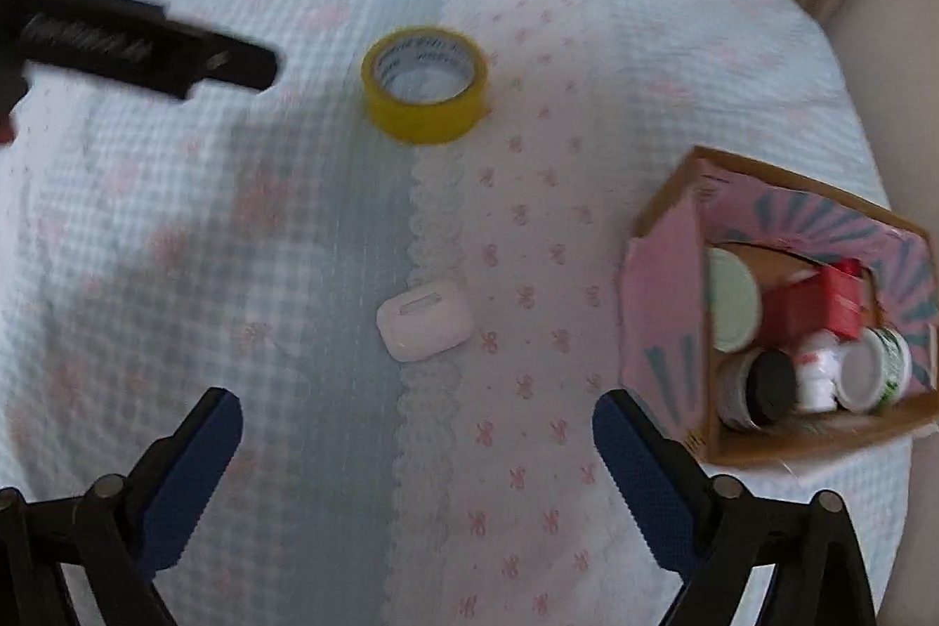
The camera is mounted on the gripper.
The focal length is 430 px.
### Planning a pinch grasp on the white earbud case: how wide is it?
roughly 6.3 centimeters

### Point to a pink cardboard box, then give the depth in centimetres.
x=779, y=307, 25.2 centimeters

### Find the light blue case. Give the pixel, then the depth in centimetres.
I can't answer that: there isn't a light blue case in the photo.

